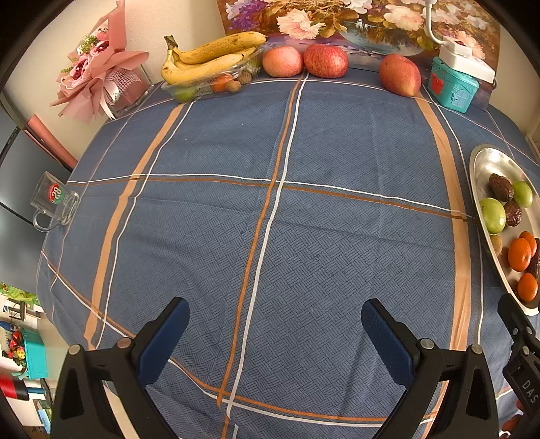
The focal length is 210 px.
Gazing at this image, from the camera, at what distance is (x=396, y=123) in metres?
0.202

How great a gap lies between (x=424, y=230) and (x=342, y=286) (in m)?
0.098

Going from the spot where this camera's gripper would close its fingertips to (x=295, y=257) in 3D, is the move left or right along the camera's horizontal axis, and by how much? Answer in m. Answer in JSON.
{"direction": "right", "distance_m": 0.019}

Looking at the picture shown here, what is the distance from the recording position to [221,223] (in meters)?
0.197

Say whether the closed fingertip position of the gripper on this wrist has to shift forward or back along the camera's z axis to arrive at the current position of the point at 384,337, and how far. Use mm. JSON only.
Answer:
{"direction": "back", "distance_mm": 54}

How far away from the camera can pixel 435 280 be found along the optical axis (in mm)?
140

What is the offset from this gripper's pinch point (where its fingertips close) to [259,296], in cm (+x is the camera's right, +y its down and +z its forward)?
(-1.1, 1.4, 3.5)

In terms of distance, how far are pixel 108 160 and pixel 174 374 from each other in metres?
0.411

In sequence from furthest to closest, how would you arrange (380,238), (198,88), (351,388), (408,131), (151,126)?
1. (151,126)
2. (198,88)
3. (408,131)
4. (380,238)
5. (351,388)

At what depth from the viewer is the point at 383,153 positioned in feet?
0.631

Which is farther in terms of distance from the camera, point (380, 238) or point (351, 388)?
point (380, 238)

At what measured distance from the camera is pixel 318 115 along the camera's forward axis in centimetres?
22.7

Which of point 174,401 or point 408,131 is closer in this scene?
point 174,401

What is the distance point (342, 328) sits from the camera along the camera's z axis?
0.145 metres

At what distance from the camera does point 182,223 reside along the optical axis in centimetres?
20.5

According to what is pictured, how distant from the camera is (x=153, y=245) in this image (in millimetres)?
203

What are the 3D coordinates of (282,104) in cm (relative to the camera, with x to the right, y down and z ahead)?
(1.3, -18.4, 24.6)

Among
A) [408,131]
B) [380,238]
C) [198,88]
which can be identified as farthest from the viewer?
[198,88]

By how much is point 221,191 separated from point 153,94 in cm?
46.1

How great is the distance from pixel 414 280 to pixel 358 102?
23.7 centimetres

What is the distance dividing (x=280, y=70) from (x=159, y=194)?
27.5 cm

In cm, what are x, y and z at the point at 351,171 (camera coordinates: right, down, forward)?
(7.9, -6.6, 19.2)

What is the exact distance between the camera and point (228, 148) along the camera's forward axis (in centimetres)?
23.3

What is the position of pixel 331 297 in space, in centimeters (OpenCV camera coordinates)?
(4.6, 4.8, 15.6)

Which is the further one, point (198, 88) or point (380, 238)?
point (198, 88)

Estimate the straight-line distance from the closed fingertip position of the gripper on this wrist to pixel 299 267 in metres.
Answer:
0.045

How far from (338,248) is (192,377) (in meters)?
0.175
